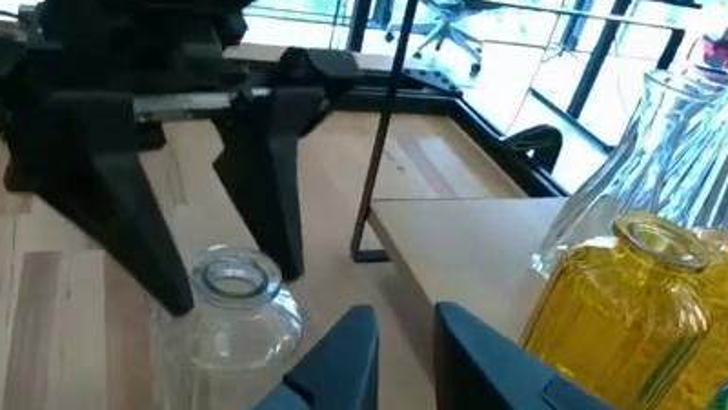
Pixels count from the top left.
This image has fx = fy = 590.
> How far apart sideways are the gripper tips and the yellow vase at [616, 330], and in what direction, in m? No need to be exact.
right 0.09 metres
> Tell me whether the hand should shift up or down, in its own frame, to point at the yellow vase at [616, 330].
down
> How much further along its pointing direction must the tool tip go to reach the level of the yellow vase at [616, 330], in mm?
around 97 millimetres
